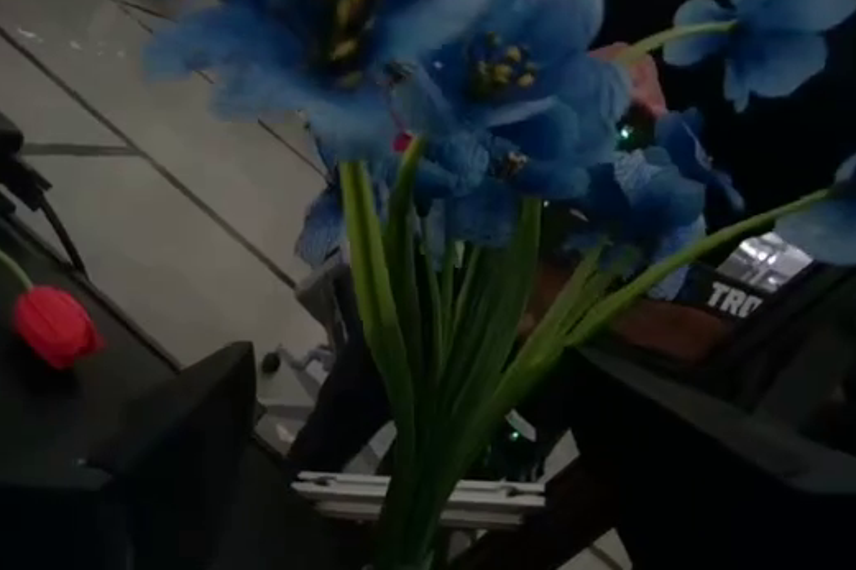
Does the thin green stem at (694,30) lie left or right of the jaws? Right
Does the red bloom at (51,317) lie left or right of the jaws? Left
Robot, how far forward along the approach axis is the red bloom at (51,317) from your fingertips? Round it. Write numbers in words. Sixteen centimetres
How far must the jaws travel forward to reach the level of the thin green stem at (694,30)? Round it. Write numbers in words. Five centimetres
